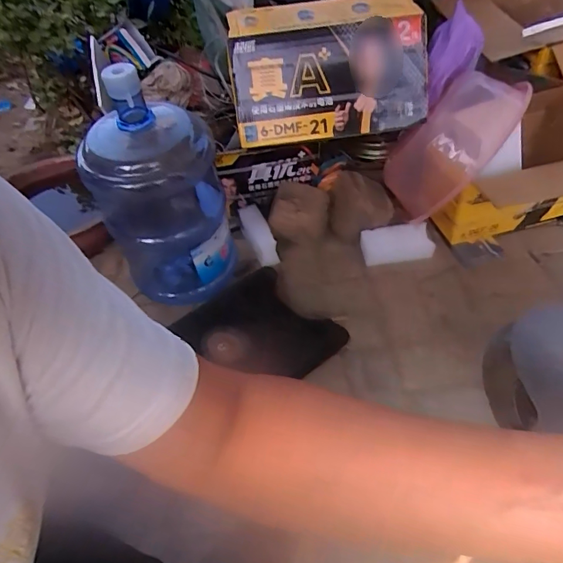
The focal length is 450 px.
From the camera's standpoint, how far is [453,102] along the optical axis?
98.0 centimetres

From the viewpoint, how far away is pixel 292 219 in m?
1.056

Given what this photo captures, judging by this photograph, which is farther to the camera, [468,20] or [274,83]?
[468,20]

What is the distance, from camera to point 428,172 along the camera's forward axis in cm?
98.5

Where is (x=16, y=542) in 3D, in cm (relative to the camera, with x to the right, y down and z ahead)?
(-14.4, 14.1, 24.5)

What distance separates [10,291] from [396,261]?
93.9cm

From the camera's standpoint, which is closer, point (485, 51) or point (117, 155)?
point (117, 155)

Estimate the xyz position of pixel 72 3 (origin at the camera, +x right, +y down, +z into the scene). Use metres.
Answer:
(-0.597, -0.793, 1.292)

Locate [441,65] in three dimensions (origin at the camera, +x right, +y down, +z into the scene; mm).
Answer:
(355, -481, 1006)

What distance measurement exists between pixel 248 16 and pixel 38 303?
0.905 m

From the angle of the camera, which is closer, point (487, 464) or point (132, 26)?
point (487, 464)

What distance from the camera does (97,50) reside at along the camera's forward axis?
1.184 metres

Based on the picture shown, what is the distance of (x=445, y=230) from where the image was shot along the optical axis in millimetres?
1046

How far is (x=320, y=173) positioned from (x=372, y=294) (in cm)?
35.0

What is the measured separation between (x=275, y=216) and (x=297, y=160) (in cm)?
18.8

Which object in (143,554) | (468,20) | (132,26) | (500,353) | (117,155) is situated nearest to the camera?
(143,554)

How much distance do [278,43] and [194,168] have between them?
296 millimetres

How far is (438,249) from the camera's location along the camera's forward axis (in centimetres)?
108.5

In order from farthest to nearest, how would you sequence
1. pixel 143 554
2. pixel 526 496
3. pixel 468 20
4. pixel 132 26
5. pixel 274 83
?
pixel 132 26, pixel 468 20, pixel 274 83, pixel 143 554, pixel 526 496

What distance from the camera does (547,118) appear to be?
3.454ft

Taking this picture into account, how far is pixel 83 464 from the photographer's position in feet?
1.098

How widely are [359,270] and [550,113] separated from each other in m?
0.569

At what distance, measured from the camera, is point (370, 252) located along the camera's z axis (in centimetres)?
107.6
